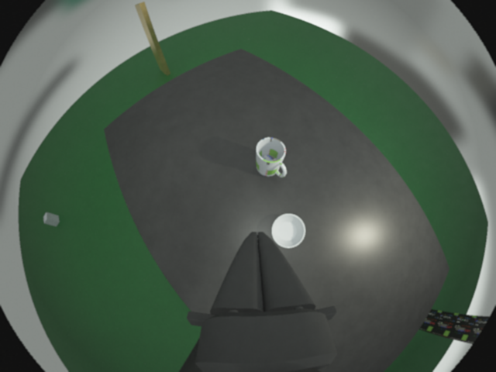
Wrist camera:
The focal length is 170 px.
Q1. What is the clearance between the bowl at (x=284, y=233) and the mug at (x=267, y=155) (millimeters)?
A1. 108 mm.

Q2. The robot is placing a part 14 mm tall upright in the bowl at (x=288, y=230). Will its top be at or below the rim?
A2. Yes.

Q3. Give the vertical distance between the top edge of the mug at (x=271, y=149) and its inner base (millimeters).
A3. 93 mm.

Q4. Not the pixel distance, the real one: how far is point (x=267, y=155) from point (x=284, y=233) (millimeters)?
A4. 255 mm.

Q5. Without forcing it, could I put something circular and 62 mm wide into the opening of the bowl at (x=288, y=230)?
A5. Yes.

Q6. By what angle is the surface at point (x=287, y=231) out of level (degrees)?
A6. 0 degrees.

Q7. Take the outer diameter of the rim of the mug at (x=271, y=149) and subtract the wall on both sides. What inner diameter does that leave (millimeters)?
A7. 74 mm.

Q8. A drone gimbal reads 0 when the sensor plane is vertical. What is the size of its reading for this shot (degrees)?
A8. 71 degrees.

